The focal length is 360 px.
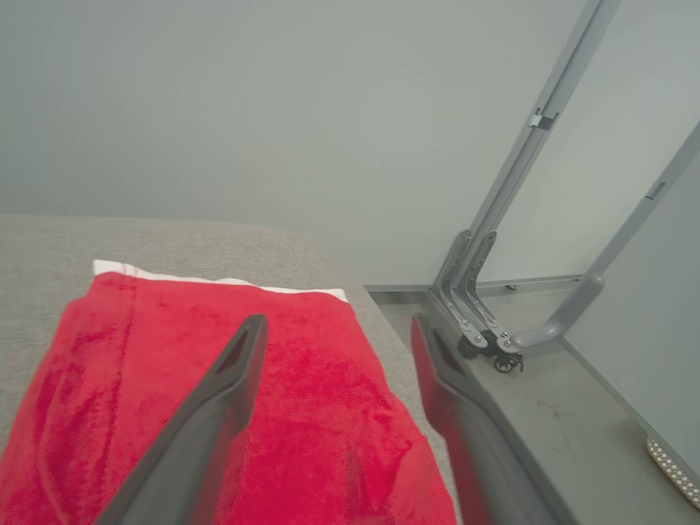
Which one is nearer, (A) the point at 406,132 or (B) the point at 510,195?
(A) the point at 406,132

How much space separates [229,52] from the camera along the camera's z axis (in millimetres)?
483

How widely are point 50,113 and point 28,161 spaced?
0.250 ft

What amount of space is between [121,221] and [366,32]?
0.433 metres

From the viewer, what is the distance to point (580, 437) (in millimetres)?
714

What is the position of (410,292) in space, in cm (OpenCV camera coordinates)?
(14.9, 7.6, 89.3)

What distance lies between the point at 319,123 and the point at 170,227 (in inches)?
14.08

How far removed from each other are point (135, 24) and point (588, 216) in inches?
40.27

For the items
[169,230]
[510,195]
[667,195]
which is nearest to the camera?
[169,230]

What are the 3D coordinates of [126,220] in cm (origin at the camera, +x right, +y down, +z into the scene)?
(-18.6, -3.5, 29.2)

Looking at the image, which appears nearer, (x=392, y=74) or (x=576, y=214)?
(x=392, y=74)

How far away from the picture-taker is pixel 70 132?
46.3 centimetres

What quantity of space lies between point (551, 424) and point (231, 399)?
835 mm

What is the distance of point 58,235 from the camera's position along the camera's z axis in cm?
24.0

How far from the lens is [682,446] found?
0.559 meters

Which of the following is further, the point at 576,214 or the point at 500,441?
the point at 576,214

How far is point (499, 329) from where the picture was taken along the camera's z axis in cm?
85.6

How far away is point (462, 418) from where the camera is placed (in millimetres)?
74

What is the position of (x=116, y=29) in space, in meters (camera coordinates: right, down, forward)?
(-0.276, -0.276, 0.424)

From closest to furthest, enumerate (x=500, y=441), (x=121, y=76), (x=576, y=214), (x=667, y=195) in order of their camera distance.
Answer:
(x=500, y=441) < (x=121, y=76) < (x=667, y=195) < (x=576, y=214)

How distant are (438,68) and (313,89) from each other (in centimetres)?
20.7

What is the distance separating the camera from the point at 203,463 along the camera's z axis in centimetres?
6.2

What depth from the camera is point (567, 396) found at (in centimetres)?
80.8
